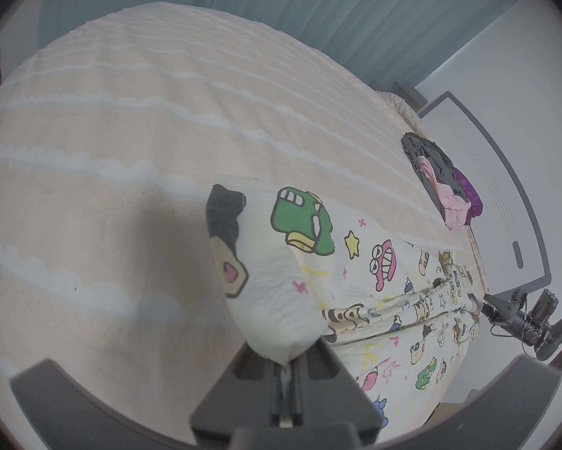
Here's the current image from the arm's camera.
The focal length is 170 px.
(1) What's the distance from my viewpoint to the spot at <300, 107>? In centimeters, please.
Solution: 22.2 centimeters from the camera.
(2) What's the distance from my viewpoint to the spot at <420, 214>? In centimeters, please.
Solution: 28.6 centimeters from the camera.
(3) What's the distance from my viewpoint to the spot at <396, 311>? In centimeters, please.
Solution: 11.9 centimeters from the camera.
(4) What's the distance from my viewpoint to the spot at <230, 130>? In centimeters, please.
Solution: 14.1 centimeters from the camera.
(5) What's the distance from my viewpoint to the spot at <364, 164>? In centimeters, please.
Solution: 23.8 centimeters from the camera.
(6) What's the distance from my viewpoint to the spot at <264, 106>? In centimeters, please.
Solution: 18.2 centimeters from the camera.
